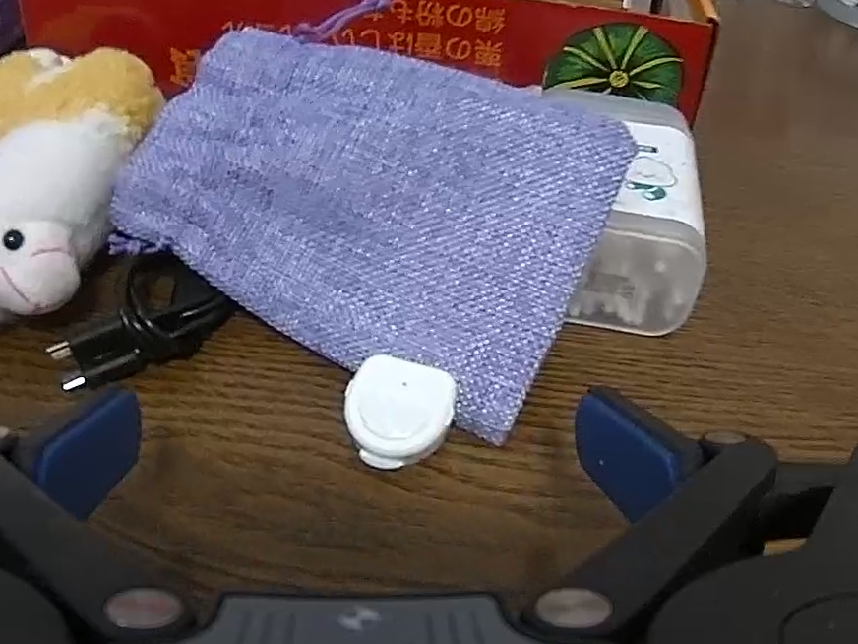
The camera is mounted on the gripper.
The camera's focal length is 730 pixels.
Where along the depth axis is the small white cap at pixel (396, 413), counting from the camera? Approx. 17.9 centimetres
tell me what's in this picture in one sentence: an open gripper with blue pads faces a wooden table holding a small white plastic item, a purple fabric pouch, a clear container, a black power plug, a plush toy and a red box with japanese writing.
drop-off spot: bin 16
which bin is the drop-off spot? bin 16
how wide the small white cap at pixel (396, 413) is? Approx. 2.7 centimetres
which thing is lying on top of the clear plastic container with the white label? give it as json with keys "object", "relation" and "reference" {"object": "purple drawstring bag", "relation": "on", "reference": "clear plastic container with a white label"}
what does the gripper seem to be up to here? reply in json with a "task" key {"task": "reaching toward a small white round plastic item on the table, probably to pick it up"}
